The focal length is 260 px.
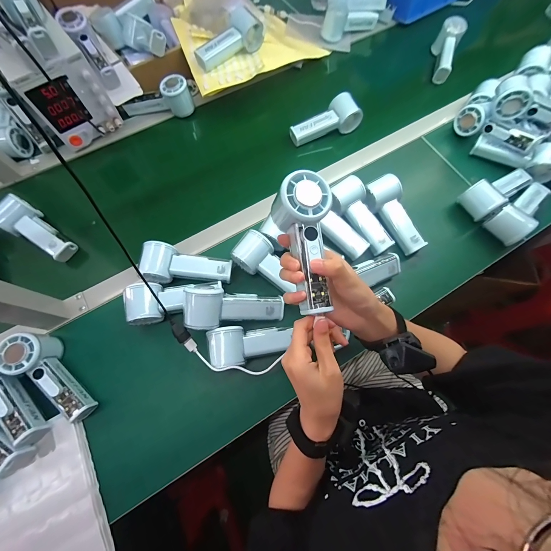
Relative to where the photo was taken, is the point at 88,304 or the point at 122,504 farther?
the point at 88,304

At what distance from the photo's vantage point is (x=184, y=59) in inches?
23.34

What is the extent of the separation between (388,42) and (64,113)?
35.80 inches

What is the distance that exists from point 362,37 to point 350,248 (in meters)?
0.703

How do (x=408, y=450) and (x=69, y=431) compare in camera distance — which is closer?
(x=408, y=450)

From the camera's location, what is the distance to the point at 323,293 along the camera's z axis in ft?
0.923

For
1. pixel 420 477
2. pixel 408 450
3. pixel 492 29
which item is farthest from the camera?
pixel 492 29

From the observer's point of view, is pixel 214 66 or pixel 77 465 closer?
pixel 77 465

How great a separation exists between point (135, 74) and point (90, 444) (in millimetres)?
716

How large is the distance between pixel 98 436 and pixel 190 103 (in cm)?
66.8

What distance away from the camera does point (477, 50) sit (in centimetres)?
114.8

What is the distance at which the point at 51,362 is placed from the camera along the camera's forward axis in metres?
0.397

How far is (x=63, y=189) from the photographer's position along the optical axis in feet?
2.162

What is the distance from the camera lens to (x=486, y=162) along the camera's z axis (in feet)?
1.855

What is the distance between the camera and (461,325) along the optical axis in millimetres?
1135

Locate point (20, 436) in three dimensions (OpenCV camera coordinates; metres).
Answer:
(-0.338, 0.214, 0.349)

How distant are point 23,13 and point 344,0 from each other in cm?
71.7

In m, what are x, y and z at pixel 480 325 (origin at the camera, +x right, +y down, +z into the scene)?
(0.826, 0.201, 1.059)

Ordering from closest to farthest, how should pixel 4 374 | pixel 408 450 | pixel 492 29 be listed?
pixel 408 450, pixel 4 374, pixel 492 29

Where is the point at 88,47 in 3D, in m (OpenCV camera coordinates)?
(-0.376, -0.459, 0.530)

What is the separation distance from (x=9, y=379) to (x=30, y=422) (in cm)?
7.5

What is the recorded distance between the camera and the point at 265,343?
407mm

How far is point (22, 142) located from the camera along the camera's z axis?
1.836 feet
